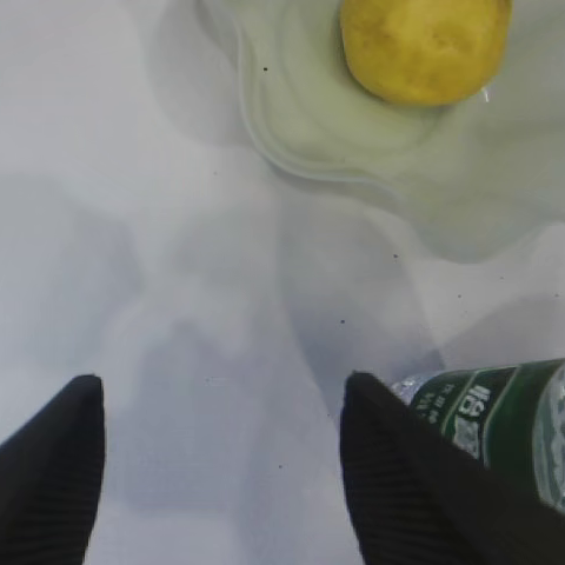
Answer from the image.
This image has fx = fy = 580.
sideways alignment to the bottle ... Right: 8cm.
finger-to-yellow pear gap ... 17cm.
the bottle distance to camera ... 16cm.
